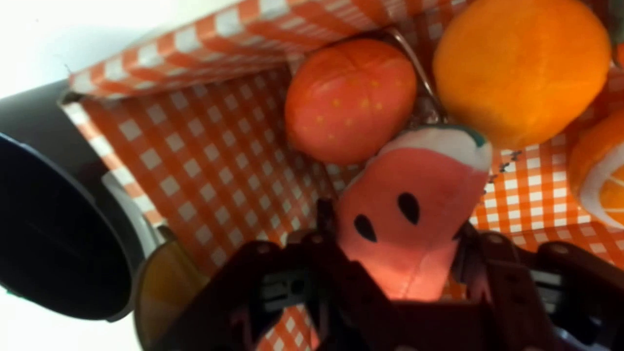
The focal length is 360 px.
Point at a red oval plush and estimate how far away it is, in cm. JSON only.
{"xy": [351, 102], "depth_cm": 12.3}
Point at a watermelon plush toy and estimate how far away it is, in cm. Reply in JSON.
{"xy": [428, 190], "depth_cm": 12.3}
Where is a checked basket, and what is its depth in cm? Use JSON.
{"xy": [195, 165], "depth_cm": 12.3}
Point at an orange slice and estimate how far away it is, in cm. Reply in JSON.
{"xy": [604, 171], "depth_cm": 13.2}
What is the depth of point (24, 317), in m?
0.39
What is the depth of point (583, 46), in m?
0.11
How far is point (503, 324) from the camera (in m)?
0.08
